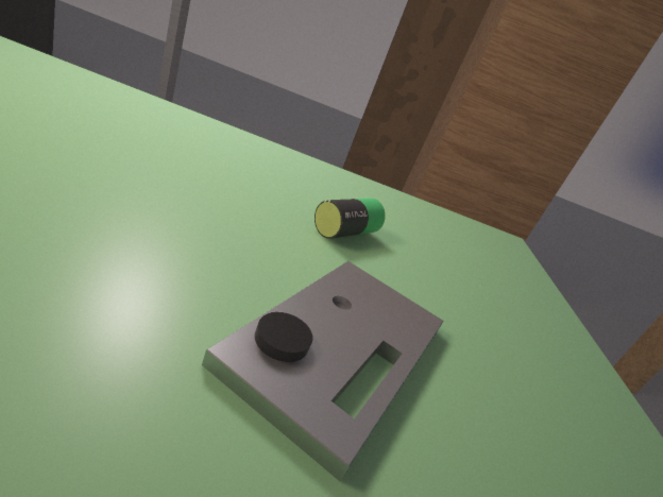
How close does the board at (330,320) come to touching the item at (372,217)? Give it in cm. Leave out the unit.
3.8
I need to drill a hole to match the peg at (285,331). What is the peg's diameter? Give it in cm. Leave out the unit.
3.0
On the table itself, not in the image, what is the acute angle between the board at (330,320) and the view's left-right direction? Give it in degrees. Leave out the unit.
59
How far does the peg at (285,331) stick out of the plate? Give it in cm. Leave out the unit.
0.7
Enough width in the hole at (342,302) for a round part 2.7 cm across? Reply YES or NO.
NO.
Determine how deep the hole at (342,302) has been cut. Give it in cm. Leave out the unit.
0.5
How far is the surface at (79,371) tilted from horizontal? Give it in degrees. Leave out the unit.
0
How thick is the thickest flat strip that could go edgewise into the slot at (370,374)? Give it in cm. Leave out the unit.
1.3
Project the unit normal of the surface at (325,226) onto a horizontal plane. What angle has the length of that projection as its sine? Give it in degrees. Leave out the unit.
90
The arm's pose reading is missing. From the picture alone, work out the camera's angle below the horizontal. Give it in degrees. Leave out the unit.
27
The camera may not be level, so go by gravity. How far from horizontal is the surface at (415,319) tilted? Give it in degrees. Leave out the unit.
0
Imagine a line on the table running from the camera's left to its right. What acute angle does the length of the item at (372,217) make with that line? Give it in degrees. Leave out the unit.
44
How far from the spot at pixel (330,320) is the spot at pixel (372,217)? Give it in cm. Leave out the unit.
15.0
